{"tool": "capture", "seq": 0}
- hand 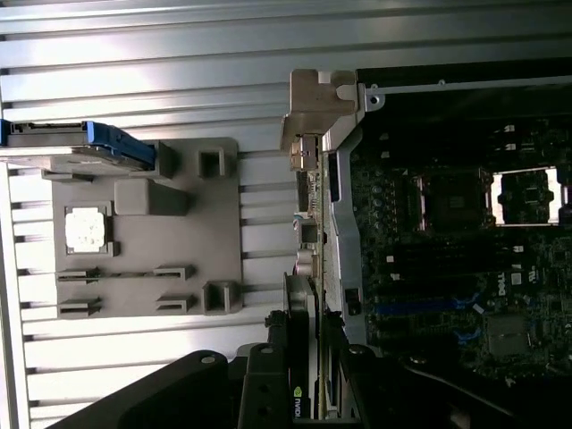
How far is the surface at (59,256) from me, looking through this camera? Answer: 0.409 metres
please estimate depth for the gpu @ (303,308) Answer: 0.146 metres
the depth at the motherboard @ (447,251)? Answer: 0.404 metres
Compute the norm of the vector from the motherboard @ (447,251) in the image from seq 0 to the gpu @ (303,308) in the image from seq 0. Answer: 0.314 metres
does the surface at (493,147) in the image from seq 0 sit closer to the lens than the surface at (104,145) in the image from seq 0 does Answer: no
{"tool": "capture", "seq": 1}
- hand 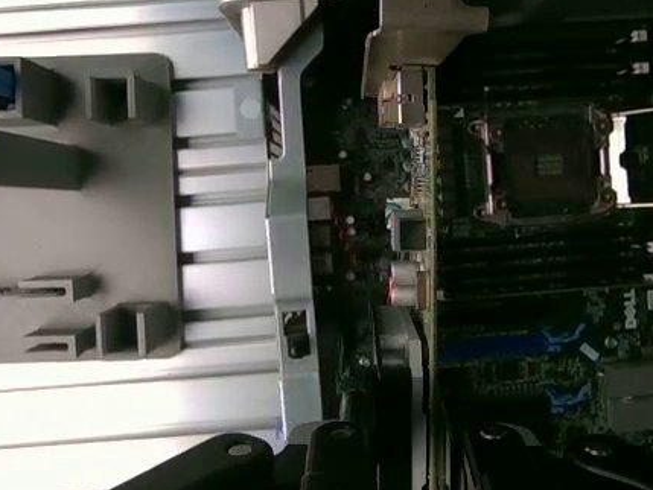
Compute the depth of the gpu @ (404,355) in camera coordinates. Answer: 0.147 metres
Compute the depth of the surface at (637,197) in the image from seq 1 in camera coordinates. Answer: 0.382 metres
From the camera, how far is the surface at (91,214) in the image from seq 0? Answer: 0.396 metres
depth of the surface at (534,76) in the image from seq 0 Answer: 0.255 metres
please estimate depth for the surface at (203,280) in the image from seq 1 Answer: 0.422 metres
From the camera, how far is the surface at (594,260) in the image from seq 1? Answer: 0.385 metres
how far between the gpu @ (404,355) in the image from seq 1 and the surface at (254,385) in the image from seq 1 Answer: 0.294 metres
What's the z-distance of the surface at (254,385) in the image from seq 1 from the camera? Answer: 0.425 metres
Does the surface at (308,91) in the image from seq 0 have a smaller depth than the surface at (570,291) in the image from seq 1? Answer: yes
